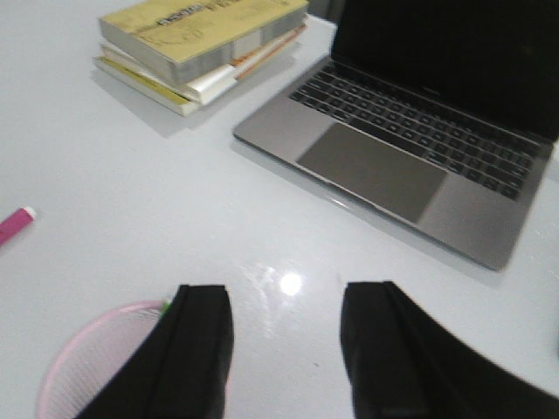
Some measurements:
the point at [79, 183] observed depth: 41.6 cm
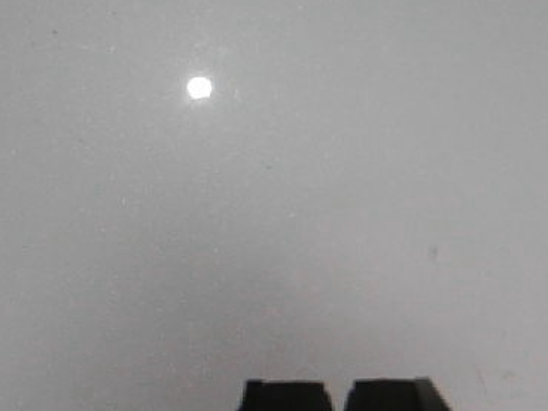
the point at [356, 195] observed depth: 34.0 cm
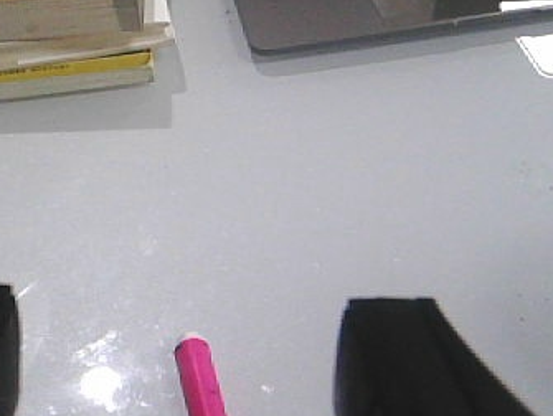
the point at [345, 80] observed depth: 48.7 cm
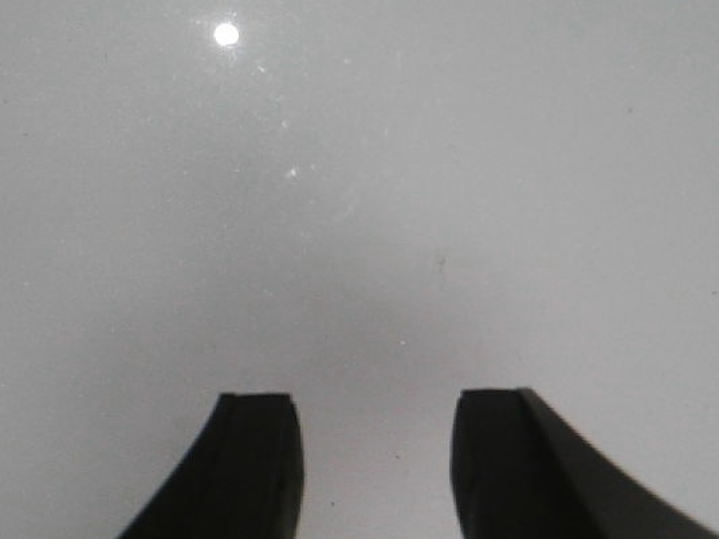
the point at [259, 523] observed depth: 8.0 cm
